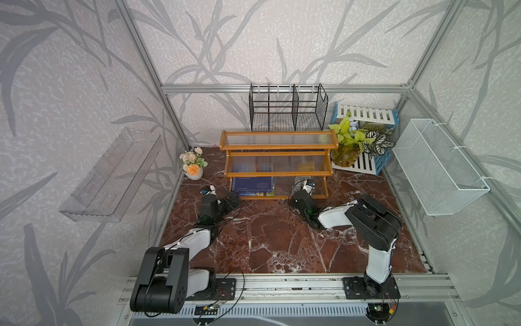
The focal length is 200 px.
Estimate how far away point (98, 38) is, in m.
0.647
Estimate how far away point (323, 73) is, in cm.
93.3
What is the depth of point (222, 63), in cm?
89.1
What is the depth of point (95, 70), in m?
0.635
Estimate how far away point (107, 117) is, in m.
0.685
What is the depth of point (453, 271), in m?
0.758
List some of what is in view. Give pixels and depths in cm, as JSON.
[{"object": "green potted plant", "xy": [351, 141], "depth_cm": 92.7}, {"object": "aluminium base rail", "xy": [428, 286], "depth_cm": 77.1}, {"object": "flower pot with orange flowers", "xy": [193, 165], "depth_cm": 99.9}, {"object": "white slatted crate blue frame", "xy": [365, 117], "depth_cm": 98.7}, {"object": "black wire rack", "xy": [273, 107], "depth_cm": 107.1}, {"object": "variegated dark leaf plant", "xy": [381, 134], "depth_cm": 91.3}]
